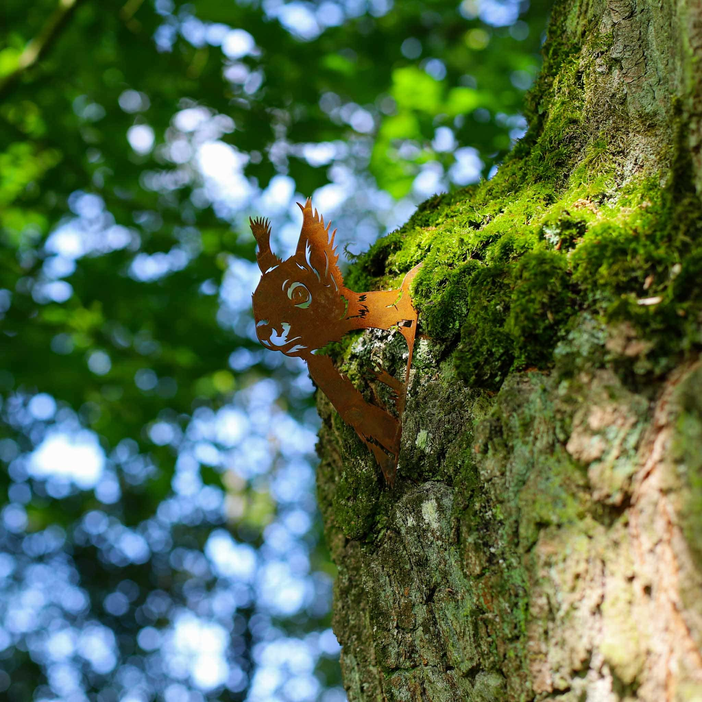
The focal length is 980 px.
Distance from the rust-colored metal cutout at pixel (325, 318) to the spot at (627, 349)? approx 21.0 centimetres
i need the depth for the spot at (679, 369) Approximately 48.9 centimetres.
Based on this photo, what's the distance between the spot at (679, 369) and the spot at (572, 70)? Straight line: 25.9 centimetres.
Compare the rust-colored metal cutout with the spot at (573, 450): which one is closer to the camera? It looks like the spot at (573, 450) is nearer.
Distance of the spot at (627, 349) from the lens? About 50.1 centimetres.
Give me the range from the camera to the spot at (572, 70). It's roughly 65.5 centimetres from the lens.
